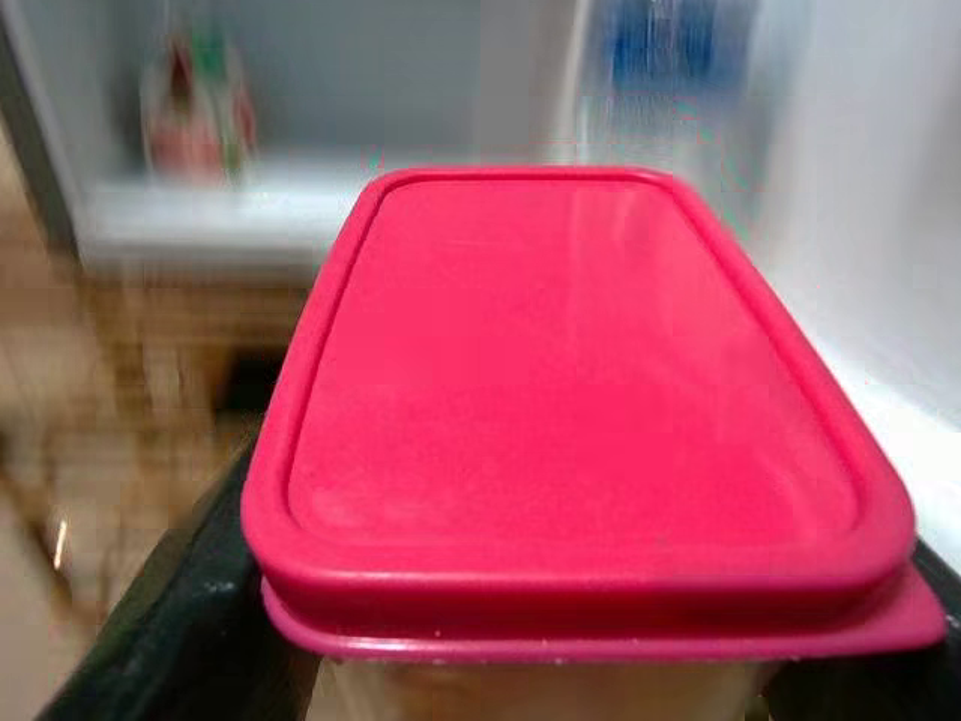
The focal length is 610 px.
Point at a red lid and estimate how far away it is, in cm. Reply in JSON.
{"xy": [556, 436], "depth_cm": 6.3}
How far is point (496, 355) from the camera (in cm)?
7.0
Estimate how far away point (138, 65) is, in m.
0.446
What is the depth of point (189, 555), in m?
0.060
